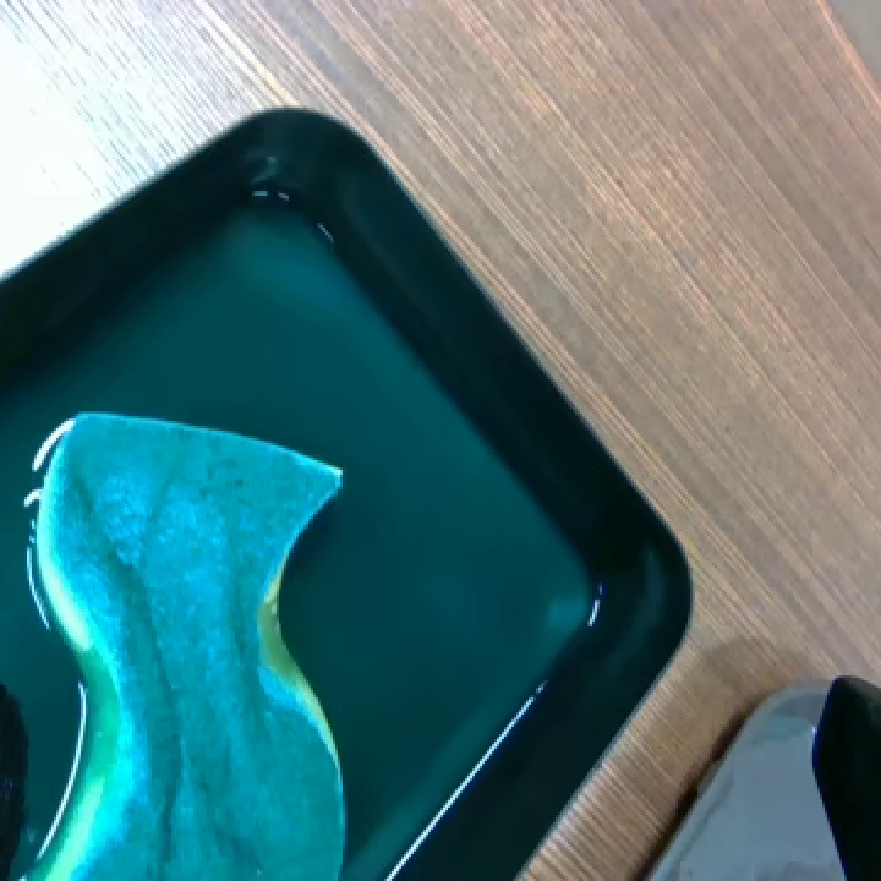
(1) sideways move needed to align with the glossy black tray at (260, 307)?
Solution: Roughly 4.7 cm left.
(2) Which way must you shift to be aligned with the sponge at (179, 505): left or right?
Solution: Left, I think.
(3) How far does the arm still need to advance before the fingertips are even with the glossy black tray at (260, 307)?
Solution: Around 15.5 cm to go.
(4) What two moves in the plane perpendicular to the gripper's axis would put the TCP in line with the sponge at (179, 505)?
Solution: Go 5.5 cm left and 2.1 cm down.
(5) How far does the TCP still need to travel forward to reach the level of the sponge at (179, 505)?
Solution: Around 8.6 cm to go.
